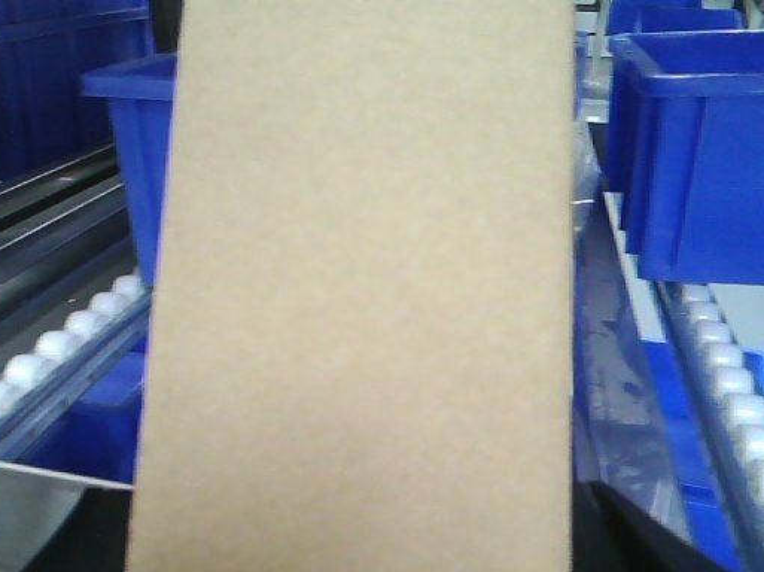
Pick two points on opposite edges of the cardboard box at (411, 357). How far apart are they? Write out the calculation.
Physical size ≈ 5.0 cm
Edge pixels: (149, 355), (570, 359)
Size in the image = √((570 − 149)² + (359 − 355)²) = 421 px
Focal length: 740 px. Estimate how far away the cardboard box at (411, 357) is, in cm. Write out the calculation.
Distance from the camera = focal length × physical size / size in the image = 740 × 5.0 / 421 = 8.8 cm
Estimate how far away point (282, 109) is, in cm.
9.2
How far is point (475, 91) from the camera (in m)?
0.09
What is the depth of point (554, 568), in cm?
8.6
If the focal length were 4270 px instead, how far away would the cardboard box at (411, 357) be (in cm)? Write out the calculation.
Distance from the camera = focal length × physical size / size in the image = 4270 × 5.0 / 421 = 50.7 cm
